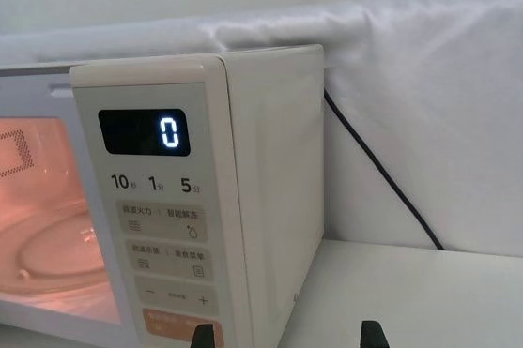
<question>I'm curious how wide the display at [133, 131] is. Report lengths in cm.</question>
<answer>roughly 2.3 cm</answer>
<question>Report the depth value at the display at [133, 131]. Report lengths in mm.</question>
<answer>Roughly 193 mm.</answer>
